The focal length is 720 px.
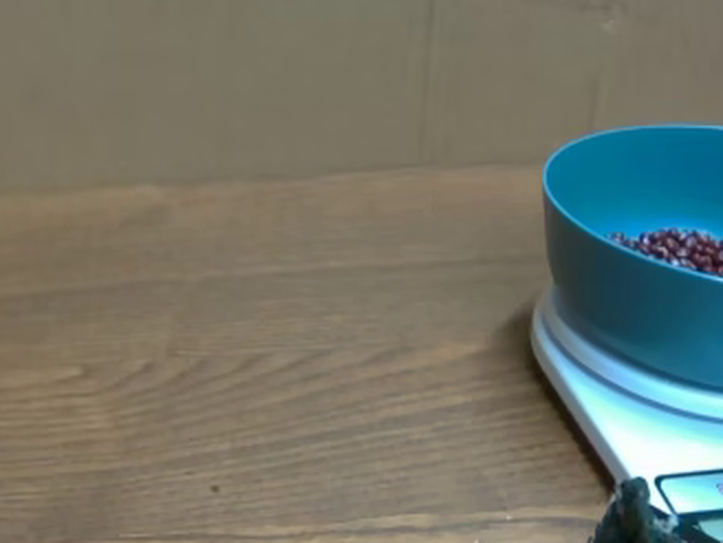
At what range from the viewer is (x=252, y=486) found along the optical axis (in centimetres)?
31.5

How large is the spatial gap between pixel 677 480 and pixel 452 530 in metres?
0.091

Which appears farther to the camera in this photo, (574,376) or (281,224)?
(281,224)

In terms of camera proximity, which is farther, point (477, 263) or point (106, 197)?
point (106, 197)

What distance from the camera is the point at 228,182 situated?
1.973 ft

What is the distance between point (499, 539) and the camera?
0.978 feet

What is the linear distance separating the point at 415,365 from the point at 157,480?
0.151 m

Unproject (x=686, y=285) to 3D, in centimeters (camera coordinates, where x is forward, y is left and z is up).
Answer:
(28.4, -11.9, -0.5)

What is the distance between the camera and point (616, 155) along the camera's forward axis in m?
0.404

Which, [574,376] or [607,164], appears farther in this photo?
[607,164]

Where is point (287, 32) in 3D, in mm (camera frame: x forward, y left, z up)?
(560, 59, 187)

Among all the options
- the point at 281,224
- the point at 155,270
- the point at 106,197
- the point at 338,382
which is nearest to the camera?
the point at 338,382

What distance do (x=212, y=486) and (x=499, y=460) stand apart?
0.130 m

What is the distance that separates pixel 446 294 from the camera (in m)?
0.455

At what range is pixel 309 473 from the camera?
32.3 centimetres

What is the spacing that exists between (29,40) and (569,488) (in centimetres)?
48.4

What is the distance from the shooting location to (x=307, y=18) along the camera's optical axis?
1.830 ft

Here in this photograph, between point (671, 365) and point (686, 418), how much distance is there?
30 millimetres

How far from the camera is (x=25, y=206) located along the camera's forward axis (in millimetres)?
561

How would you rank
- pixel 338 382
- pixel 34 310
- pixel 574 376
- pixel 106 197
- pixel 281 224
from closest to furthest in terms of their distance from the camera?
pixel 574 376 → pixel 338 382 → pixel 34 310 → pixel 281 224 → pixel 106 197

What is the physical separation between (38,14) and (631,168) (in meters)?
0.428

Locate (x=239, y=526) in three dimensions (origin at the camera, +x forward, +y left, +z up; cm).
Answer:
(29.5, 5.2, -10.7)

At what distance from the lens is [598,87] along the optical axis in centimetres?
62.9
